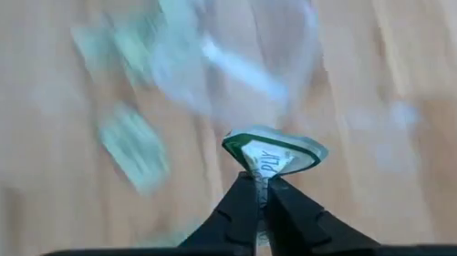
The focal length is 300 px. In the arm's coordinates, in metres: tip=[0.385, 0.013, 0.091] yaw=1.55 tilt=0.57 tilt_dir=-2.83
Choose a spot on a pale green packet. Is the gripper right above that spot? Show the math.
Pale green packet: pixel (132, 142)
Going straight down, the gripper lands at: (279, 185)
Offset right in the picture: about -0.109 m
Offset up in the picture: about 0.032 m
Picture right, in the arm's axes = (cos(yaw), sin(yaw)) = (cos(1.55), sin(1.55)) = (0.021, 1.000)
Picture up, in the arm's axes = (-sin(yaw), cos(yaw)) = (-1.000, 0.021)
Move = offset right * picture right + offset up * picture up = -0.109 * (0.021, 1.000) + 0.032 * (-1.000, 0.021) = (-0.034, -0.108) m
New position = tip + move = (0.385, 0.013) + (-0.034, -0.108) = (0.351, -0.095) m
Length of the move = sqrt((-0.034)^2 + (-0.108)^2) = 0.113 m
Lined up (within 0.02 m)? 0.113 >= 0.02, so no
